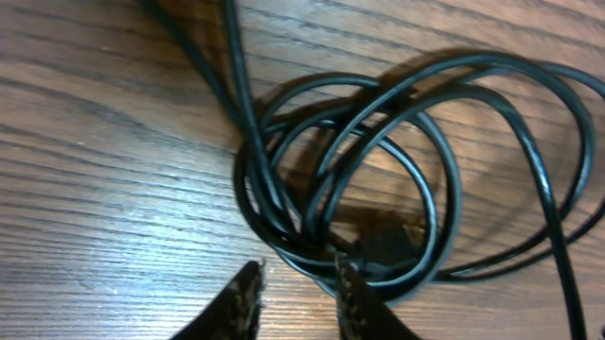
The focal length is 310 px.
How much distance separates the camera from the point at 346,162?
0.359 ft

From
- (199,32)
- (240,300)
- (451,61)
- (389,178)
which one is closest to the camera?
(240,300)

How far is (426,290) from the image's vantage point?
18.1 centimetres

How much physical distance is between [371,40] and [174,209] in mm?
93

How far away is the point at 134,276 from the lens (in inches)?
4.90

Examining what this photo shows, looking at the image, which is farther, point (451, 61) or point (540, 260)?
point (540, 260)

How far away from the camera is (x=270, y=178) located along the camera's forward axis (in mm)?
103

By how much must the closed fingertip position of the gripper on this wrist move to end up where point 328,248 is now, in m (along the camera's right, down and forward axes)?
(0.010, -0.005, 0.019)

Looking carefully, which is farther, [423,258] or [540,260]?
[540,260]

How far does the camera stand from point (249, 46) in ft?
0.31

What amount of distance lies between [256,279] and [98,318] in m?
0.09

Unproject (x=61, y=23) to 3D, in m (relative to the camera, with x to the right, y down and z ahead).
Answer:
(-0.065, -0.040, 0.081)

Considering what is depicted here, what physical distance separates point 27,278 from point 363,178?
13.4 centimetres

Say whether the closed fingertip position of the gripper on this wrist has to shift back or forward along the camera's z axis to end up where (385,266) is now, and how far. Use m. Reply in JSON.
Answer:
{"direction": "forward", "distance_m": 0.022}

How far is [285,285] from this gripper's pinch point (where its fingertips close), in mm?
58

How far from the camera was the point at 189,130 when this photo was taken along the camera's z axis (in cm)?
10.3

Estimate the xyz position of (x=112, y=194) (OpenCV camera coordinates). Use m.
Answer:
(-0.066, 0.008, 0.106)

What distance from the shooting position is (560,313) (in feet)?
0.79

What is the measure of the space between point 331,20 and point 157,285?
0.407ft

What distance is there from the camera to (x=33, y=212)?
0.336ft

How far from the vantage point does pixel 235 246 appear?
0.13 m

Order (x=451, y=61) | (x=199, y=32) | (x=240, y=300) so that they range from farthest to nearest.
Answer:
(x=451, y=61) > (x=199, y=32) > (x=240, y=300)

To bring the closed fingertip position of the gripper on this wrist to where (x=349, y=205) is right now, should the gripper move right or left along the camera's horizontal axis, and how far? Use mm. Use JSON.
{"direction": "right", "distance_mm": 21}

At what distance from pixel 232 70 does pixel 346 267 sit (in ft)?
0.23

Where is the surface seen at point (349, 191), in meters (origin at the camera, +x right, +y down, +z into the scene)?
(0.020, 0.009, 0.132)

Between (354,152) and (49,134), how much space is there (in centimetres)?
9.7
